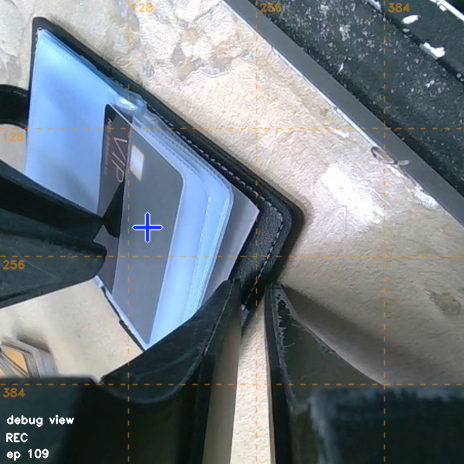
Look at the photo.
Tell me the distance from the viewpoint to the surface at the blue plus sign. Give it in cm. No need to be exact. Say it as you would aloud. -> seventeen centimetres
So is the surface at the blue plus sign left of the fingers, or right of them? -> left
